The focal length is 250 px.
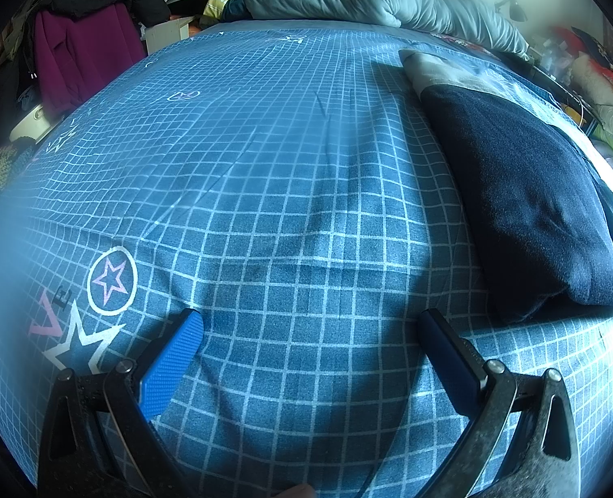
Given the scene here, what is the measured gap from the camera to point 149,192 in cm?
16.2

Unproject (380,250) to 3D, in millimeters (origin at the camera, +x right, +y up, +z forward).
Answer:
(42, -1, 139)

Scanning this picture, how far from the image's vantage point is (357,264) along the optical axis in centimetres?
13.6

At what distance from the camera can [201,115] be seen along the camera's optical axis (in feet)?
0.681

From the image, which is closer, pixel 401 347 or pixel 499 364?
pixel 499 364

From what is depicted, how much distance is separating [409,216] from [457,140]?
9.0 cm

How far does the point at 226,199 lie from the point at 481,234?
0.550 ft

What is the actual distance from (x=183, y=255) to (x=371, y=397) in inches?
5.22

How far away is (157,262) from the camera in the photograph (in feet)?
0.448

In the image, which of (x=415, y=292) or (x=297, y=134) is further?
(x=297, y=134)

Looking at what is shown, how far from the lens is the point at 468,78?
21.2 centimetres

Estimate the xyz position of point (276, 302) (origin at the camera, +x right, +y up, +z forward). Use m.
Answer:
(-0.016, -0.028, 0.128)

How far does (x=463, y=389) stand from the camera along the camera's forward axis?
66 millimetres

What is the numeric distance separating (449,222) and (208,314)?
160 millimetres

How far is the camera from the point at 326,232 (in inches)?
5.68

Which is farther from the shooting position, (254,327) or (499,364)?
(254,327)

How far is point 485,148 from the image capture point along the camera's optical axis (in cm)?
14.4

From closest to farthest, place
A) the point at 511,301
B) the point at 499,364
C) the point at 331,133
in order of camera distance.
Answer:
the point at 499,364, the point at 511,301, the point at 331,133

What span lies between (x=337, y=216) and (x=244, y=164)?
82 mm

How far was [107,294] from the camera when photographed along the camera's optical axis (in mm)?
126

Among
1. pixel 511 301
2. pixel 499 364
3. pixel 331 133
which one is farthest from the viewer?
pixel 331 133

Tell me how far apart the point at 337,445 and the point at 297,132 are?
217mm

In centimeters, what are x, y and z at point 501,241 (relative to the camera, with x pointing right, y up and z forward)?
(11.4, 0.5, 11.3)
